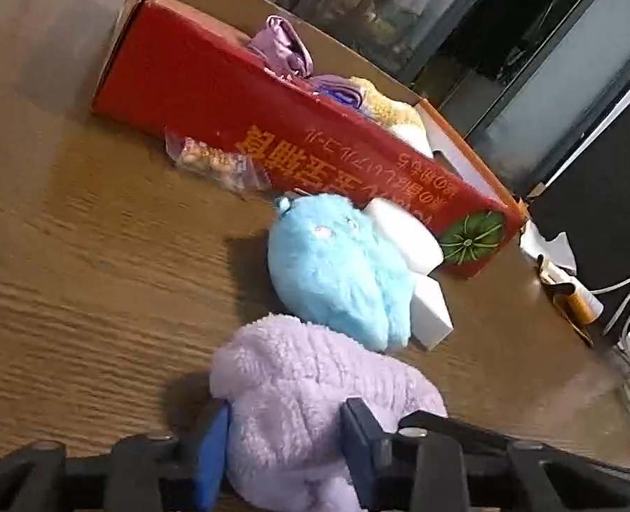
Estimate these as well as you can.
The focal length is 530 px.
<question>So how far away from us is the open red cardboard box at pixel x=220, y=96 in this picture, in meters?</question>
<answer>0.272 meters</answer>
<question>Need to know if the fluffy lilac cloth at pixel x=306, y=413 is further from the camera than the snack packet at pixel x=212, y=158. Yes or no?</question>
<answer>No</answer>
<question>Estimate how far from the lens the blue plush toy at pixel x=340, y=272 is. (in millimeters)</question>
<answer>225 millimeters</answer>
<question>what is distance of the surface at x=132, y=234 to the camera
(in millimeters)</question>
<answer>214 millimeters</answer>
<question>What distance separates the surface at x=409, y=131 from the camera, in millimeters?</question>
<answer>479 millimeters</answer>
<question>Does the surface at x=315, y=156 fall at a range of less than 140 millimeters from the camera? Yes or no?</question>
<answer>No</answer>
